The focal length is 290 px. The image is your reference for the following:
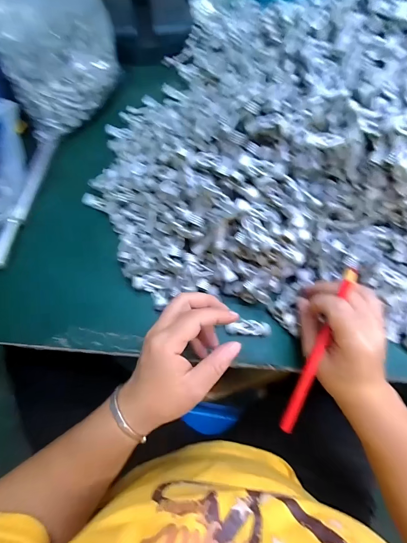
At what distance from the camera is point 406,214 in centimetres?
30.7

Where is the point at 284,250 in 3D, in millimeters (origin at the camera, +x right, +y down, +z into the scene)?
(81, -22, 295)

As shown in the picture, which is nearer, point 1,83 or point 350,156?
point 350,156

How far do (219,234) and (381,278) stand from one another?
0.604ft

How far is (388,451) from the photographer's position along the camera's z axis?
0.912ft

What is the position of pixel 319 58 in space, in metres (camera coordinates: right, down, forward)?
(0.113, -0.208, 0.282)

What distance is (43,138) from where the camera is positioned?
1.184 feet

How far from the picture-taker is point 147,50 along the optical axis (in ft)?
1.436

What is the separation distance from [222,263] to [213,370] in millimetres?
114

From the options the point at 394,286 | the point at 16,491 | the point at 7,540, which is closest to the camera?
the point at 7,540

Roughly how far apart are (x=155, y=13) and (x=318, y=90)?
33.4 cm

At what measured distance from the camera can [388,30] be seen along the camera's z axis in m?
0.277

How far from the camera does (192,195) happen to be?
30.0cm

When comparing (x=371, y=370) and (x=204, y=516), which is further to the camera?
(x=371, y=370)

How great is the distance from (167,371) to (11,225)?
255 mm

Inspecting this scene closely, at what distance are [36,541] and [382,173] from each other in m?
0.411

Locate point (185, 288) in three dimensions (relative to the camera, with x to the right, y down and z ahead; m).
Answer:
(-0.021, 0.018, 0.321)

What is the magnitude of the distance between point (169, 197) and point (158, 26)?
0.321 m

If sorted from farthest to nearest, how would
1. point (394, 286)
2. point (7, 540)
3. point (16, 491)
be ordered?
point (394, 286) → point (16, 491) → point (7, 540)

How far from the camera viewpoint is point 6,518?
21.7cm

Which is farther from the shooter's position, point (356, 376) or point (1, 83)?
point (1, 83)

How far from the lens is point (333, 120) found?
0.269 meters

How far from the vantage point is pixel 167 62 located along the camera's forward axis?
436 millimetres
